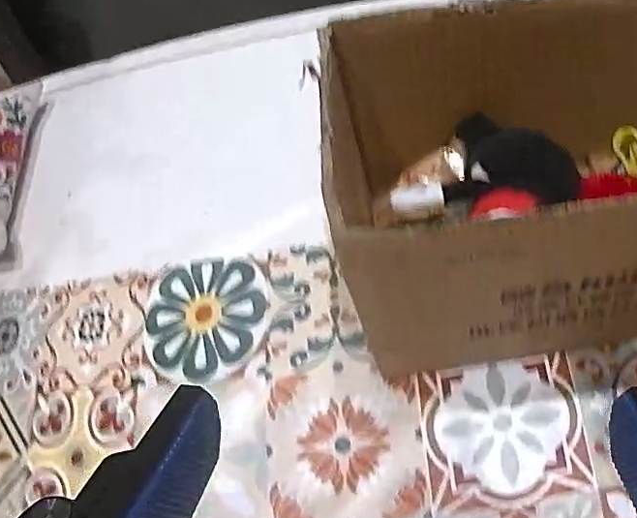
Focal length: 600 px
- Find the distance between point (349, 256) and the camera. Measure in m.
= 0.239
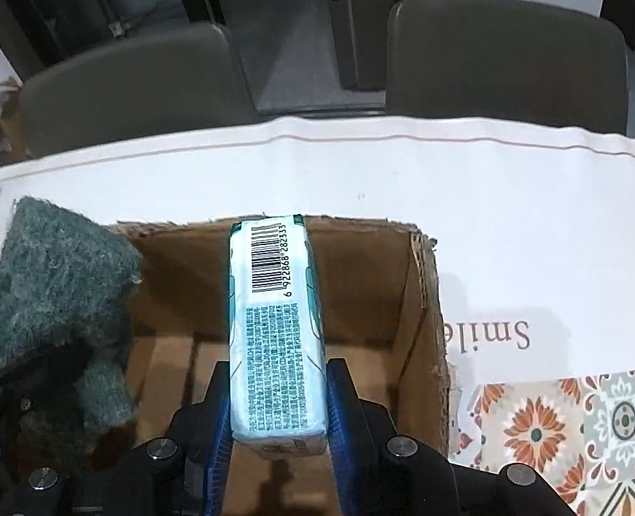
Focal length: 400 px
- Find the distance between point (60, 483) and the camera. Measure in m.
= 0.058
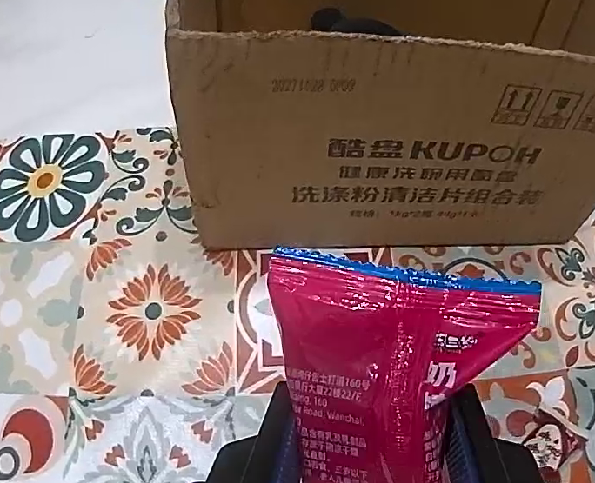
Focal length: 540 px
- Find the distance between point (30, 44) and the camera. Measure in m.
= 0.442
